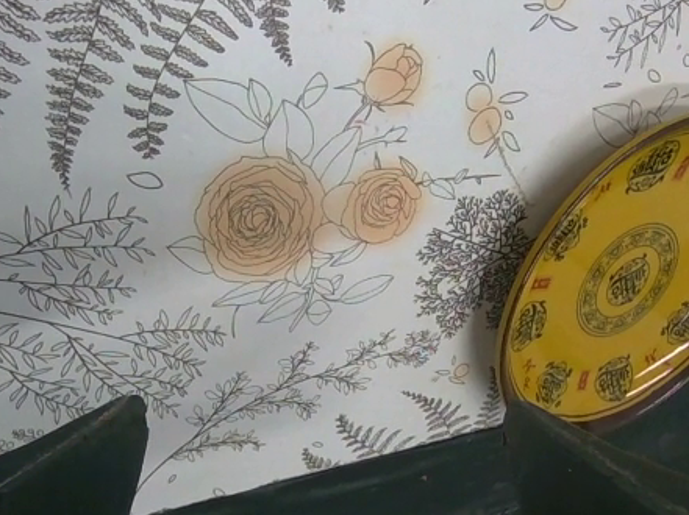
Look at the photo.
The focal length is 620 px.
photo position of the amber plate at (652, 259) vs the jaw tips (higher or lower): higher
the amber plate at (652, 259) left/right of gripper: right
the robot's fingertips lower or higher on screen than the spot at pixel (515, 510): higher
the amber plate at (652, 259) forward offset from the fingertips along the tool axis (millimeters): 115
